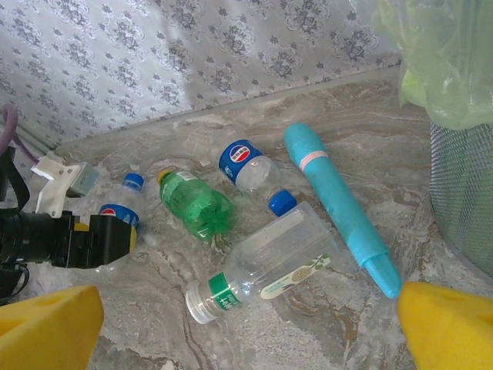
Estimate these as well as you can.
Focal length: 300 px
- Which way, and how far, should the hand shift sideways to be centered on the teal tube?
- right: 0.097 meters
- Along the tool's pointing axis, how far past the tip is the teal tube?
- 0.211 meters
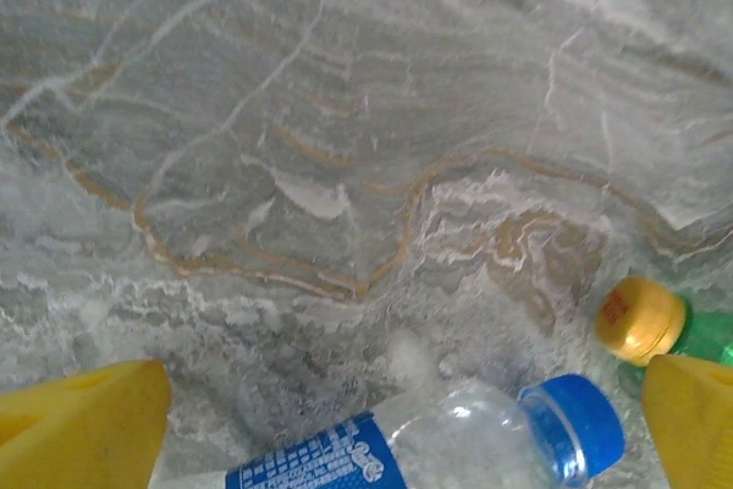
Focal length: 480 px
- Which way, and how far, should the hand shift sideways to be centered on the yellow cap near <641, 320>?
- right: 0.082 meters
- Along the tool's pointing axis, how far past the tip is the yellow cap near <641, 320>?
- 0.062 meters
